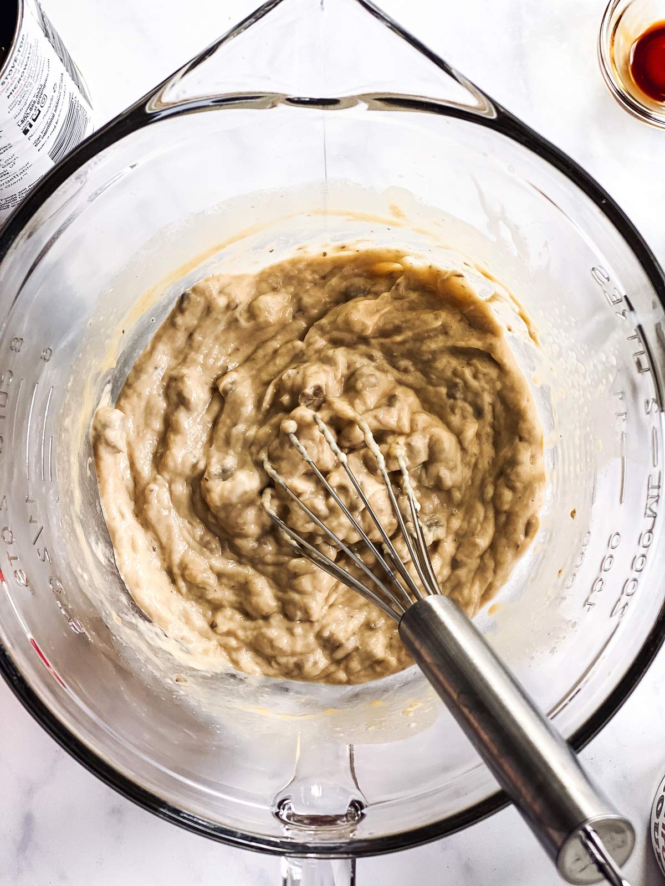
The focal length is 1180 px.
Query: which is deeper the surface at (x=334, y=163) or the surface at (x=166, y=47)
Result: surface at (x=166, y=47)
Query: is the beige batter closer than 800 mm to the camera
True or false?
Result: True.
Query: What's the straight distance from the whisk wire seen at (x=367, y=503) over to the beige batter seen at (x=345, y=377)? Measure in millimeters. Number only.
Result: 48
